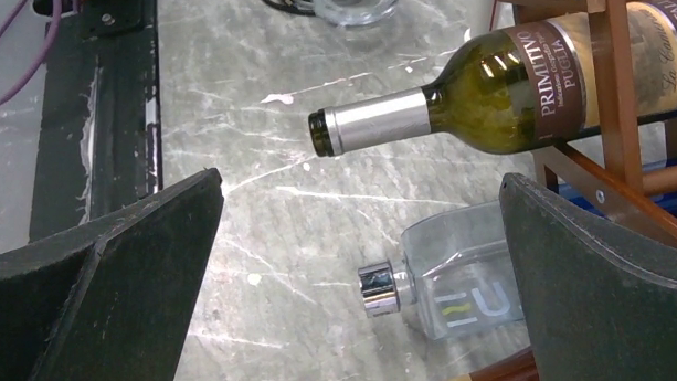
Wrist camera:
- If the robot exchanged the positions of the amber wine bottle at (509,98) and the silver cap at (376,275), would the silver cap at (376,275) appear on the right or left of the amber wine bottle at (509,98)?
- Right.
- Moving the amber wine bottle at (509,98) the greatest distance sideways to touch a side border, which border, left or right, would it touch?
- Left.
